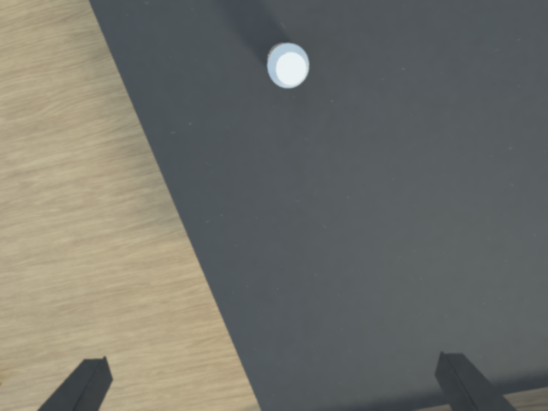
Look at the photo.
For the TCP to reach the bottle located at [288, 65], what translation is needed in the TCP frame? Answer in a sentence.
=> The bottle located at [288, 65] is 0.6 inches to the right, 2.5 inches up and 11.7 inches forward.
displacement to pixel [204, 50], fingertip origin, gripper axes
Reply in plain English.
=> 3.5 inches to the left, 3.0 inches up and 16.7 inches forward to reach pixel [204, 50].
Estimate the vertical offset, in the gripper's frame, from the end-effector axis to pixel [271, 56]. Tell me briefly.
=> Jog 2.8 inches up.
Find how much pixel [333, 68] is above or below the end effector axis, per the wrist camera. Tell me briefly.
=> Just 2.1 inches up.
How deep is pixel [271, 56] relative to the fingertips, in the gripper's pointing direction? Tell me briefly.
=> Something like 13.2 inches.
